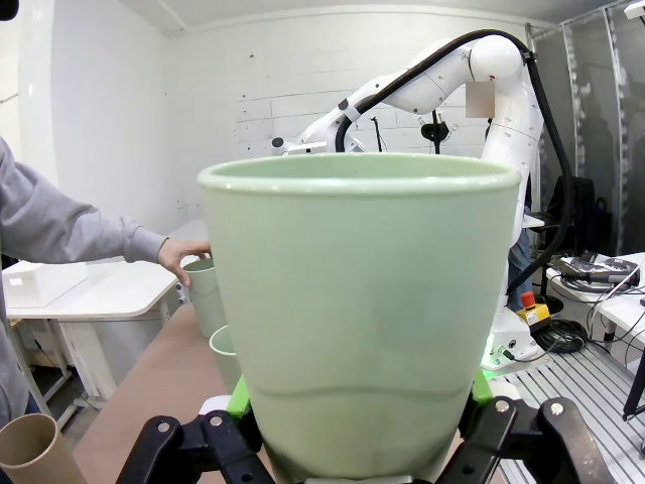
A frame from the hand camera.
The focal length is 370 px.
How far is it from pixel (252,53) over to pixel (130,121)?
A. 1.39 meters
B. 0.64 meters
A
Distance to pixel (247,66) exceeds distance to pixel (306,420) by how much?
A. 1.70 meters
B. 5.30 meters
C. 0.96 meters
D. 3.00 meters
D
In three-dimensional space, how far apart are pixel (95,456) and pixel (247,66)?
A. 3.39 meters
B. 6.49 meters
A
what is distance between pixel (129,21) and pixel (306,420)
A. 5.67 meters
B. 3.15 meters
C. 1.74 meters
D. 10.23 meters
B
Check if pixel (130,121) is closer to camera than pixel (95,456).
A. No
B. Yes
A
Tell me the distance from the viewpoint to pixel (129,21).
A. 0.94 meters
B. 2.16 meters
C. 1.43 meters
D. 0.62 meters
B
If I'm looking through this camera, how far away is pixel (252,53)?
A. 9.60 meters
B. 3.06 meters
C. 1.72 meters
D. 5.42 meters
B
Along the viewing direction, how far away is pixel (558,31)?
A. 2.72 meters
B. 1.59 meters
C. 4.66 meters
A
